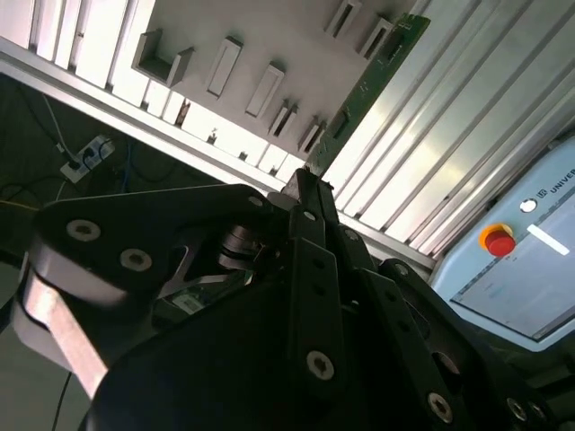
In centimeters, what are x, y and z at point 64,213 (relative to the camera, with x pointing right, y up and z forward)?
(-4.7, 0.0, 7.5)

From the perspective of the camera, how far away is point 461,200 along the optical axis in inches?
16.84

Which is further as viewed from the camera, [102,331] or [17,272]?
[17,272]

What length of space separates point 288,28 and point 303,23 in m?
0.014

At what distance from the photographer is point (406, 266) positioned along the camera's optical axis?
13.0 centimetres

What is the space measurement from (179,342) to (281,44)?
0.332m

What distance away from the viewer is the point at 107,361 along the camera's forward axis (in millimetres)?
64

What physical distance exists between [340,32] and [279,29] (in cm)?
5.9

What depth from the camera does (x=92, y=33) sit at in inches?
13.74

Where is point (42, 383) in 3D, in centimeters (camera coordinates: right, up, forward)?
(-93.9, -66.0, 135.6)

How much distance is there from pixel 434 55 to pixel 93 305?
37.3 centimetres

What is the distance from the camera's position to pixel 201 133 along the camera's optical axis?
0.399 metres

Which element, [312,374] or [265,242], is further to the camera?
[265,242]

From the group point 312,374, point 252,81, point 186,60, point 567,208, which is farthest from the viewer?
point 567,208

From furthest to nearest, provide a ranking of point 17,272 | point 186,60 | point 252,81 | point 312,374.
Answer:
point 17,272 > point 252,81 > point 186,60 > point 312,374

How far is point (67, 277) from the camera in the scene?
0.068 m

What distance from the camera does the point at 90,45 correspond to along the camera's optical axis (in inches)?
13.95

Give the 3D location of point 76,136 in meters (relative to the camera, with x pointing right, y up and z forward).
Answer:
(-0.760, 0.279, 1.281)

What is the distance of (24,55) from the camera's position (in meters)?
0.361

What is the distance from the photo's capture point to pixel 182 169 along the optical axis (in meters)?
1.327

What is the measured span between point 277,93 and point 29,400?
5.161ft

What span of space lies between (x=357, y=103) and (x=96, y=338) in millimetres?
142
